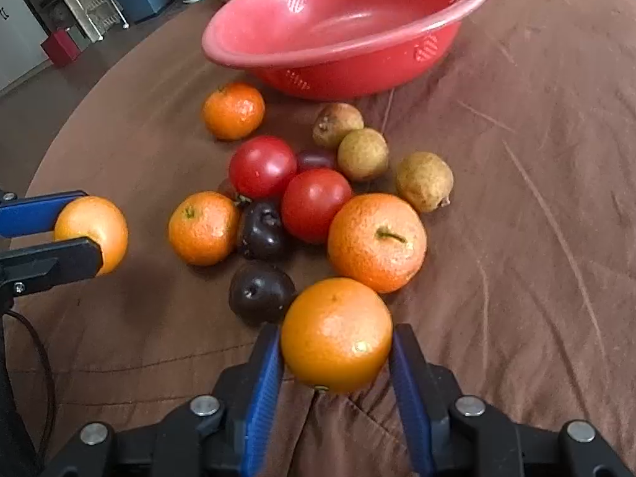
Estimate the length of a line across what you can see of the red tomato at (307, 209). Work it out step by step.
Real span ≈ 3.3 cm
Opposite edges: (293, 235), (332, 169)
Span in the image = √((332 − 293)² + (235 − 169)²) = 77 px
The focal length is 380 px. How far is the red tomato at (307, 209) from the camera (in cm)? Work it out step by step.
Depth = focal length × real span / span in the image = 380 × 3.3 / 77 = 16.3 cm
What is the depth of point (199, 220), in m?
0.168
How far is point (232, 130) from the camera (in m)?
0.219
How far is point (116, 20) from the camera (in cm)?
212.0
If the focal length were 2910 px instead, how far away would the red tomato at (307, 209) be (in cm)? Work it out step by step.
Depth = focal length × real span / span in the image = 2910 × 3.3 / 77 = 124.7 cm
